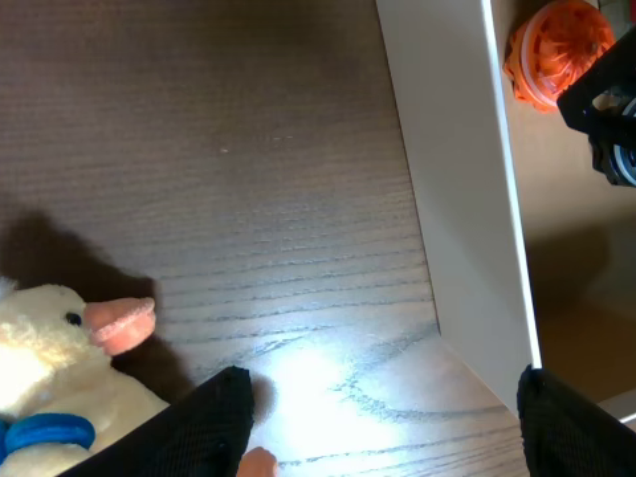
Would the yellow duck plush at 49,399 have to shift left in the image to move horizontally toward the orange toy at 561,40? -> No.
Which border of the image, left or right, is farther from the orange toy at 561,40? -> Left.
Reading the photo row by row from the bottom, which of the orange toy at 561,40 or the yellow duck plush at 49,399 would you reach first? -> The yellow duck plush.
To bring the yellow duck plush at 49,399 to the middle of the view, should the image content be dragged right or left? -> Right.
